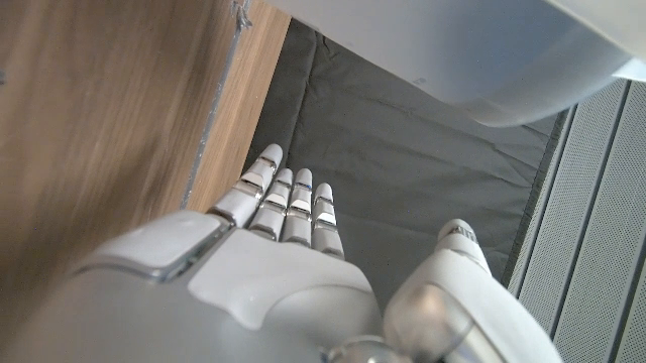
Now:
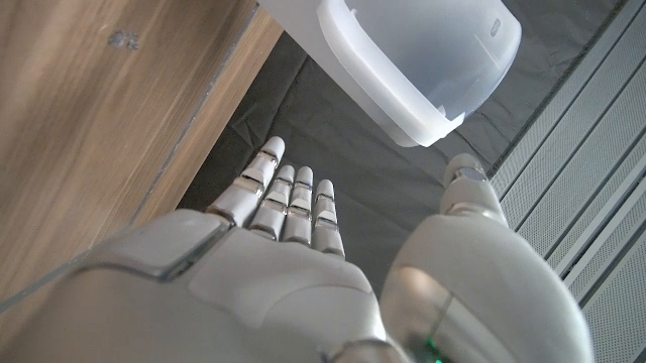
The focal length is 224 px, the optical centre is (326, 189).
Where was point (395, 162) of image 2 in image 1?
[435, 169]
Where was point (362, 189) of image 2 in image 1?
[406, 211]
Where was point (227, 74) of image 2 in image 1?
[221, 125]
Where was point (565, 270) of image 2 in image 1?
out of view
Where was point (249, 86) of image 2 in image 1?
[252, 138]
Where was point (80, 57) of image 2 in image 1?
out of view
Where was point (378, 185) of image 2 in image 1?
[423, 201]
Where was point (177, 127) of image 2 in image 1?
[167, 210]
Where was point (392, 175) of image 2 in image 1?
[436, 185]
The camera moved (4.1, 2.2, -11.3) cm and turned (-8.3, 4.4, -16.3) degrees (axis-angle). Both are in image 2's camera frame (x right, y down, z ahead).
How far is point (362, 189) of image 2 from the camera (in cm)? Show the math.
Match in image 1: (406, 211)
Lens distortion: small
Corrected for the turn = (406, 211) rotated by (8.3, -4.4, 16.3) degrees = (382, 197)
Disparity in x = 382 - 362 = 20 px
Pixels from centre = 382 - 326 = 56 px
Depth = (focal length × move right - pixels from centre × move ahead) / disparity = (224 × 4.1 - 56 × (-11.3)) / 20 = (918.4 - (-632.8)) / 20 = 1551.2 / 20 = 77.6 cm
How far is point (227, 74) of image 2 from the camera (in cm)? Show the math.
Match in image 1: (221, 125)
Lens distortion: small, but non-square pixels can throw off triangulation
Depth ≈ 40.3 cm
